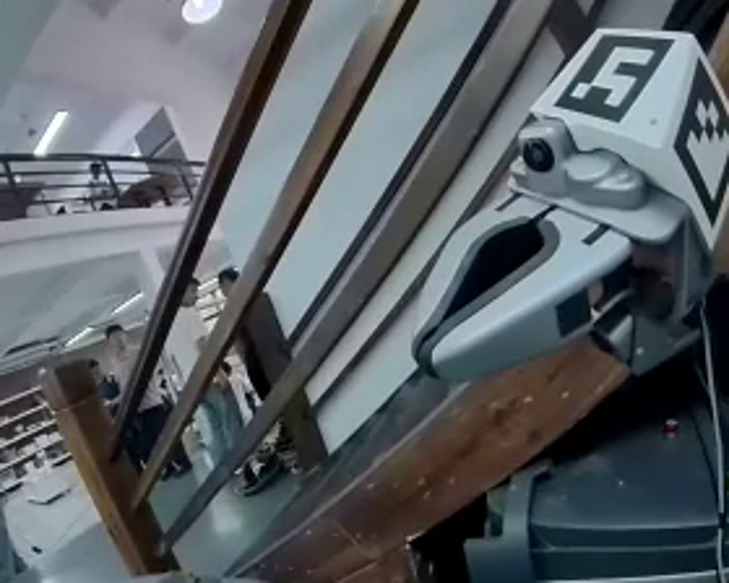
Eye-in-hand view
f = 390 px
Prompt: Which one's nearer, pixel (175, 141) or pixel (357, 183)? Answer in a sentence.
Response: It looks like pixel (357, 183) is nearer.

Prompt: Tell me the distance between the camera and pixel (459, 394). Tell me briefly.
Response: About 2.6 feet from the camera.

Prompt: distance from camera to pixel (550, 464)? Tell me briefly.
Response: 2.4 feet or so.

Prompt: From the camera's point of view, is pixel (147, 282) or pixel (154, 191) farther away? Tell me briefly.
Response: Farther: pixel (154, 191)

